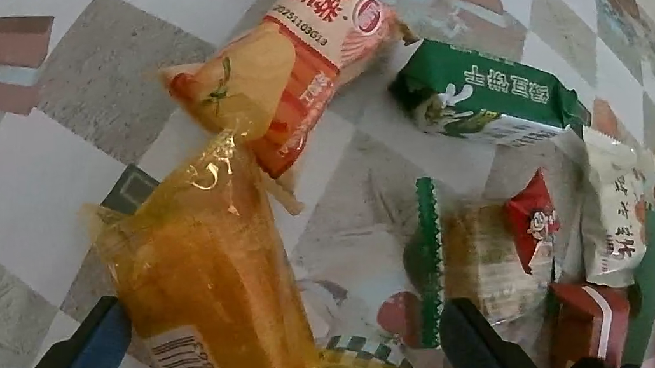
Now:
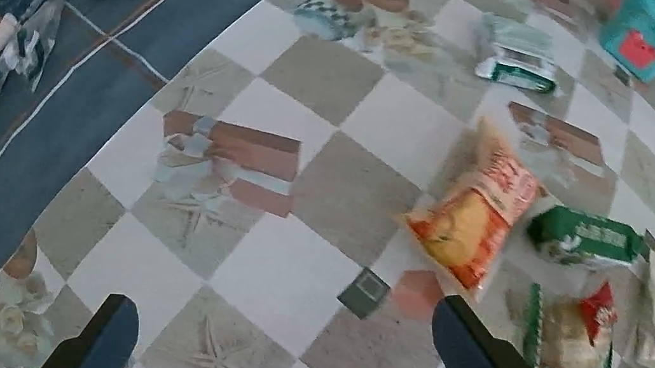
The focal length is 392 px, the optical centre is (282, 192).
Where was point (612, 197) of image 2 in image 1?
[520, 50]
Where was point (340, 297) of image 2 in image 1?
[99, 213]
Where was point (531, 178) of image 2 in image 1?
[378, 5]
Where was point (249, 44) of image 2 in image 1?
out of view
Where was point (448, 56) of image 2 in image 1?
out of view
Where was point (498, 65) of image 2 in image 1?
out of view
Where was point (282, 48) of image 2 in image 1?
out of view
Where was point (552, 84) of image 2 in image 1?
out of view
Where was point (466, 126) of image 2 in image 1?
out of view
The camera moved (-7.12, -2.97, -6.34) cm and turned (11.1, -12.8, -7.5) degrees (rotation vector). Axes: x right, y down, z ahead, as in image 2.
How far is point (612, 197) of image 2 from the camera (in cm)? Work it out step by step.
Same point in image 1: (520, 50)
Lens distortion: too large to triangulate
Estimated depth ≈ 22.1 cm
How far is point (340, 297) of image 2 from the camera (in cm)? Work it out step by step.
Same point in image 1: (99, 213)
Lens distortion: too large to triangulate
Estimated depth ≈ 20.8 cm
